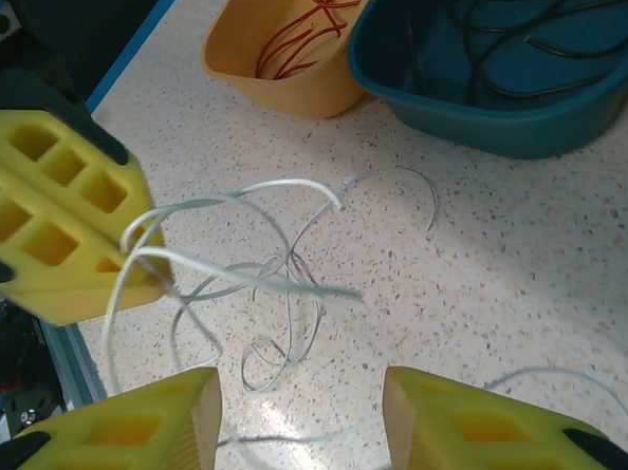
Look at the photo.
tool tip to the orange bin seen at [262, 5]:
40.3 centimetres.
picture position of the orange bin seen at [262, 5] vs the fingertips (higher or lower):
Higher.
